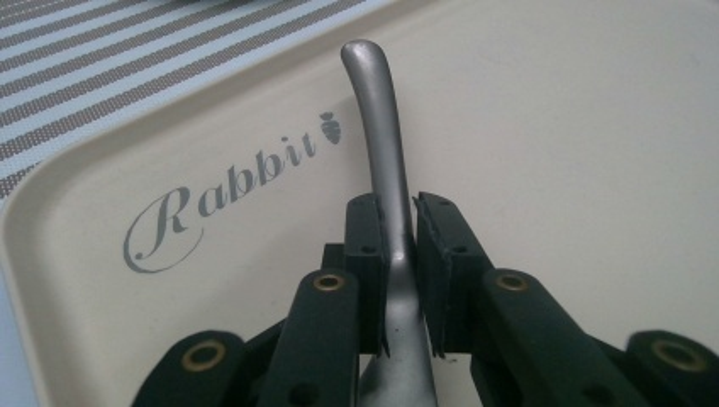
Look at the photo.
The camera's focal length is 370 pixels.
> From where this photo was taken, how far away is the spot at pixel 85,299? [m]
I'd estimate 0.122 m.
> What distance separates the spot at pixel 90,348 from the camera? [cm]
The depth is 11.3 cm.
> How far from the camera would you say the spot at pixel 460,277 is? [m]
0.071 m.
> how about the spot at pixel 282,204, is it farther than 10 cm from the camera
Yes
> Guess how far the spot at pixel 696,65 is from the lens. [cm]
Its depth is about 19.2 cm.
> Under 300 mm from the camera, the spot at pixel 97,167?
Yes
